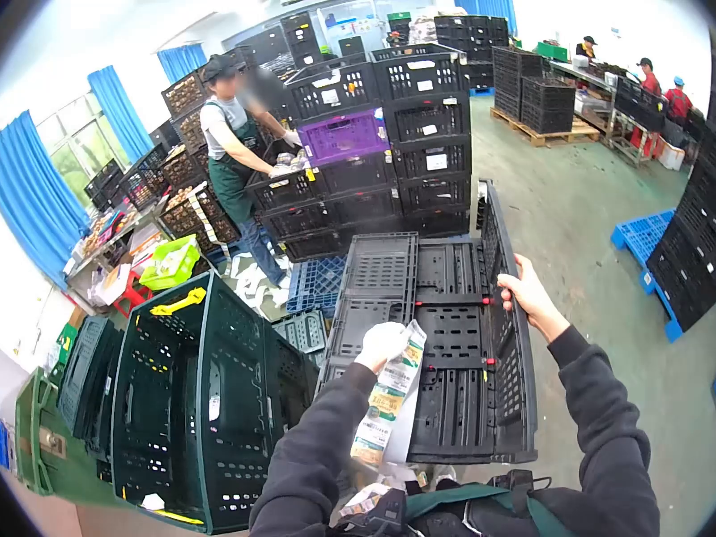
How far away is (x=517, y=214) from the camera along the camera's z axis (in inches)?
65.78

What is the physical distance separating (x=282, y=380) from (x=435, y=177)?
3.730ft

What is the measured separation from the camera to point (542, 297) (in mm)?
349

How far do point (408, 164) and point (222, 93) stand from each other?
98.2 cm

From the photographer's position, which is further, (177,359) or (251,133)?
(251,133)

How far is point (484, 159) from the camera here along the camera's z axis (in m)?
2.017

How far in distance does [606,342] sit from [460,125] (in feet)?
4.518

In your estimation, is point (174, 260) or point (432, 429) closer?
point (432, 429)

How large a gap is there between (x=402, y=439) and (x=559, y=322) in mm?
336

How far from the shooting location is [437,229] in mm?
1502

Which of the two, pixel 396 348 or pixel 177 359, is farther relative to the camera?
pixel 177 359

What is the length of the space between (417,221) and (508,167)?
1.119 meters

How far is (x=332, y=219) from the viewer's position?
149.2cm

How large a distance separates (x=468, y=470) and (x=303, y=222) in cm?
151.0

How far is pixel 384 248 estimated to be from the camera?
2.518 feet

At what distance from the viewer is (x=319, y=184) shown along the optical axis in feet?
4.312

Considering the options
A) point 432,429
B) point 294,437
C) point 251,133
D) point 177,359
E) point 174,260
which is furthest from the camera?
point 174,260

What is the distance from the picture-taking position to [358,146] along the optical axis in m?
1.158

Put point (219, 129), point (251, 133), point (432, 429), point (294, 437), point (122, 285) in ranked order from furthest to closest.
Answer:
1. point (122, 285)
2. point (251, 133)
3. point (219, 129)
4. point (432, 429)
5. point (294, 437)

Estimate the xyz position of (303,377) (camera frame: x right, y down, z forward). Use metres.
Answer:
(-0.197, 0.383, 0.907)

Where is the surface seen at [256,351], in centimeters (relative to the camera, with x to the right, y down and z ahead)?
(-26.8, 21.6, 66.4)

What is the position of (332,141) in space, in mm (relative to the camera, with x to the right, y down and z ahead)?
(-121, -575, 1148)

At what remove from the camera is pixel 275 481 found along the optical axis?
23.7cm
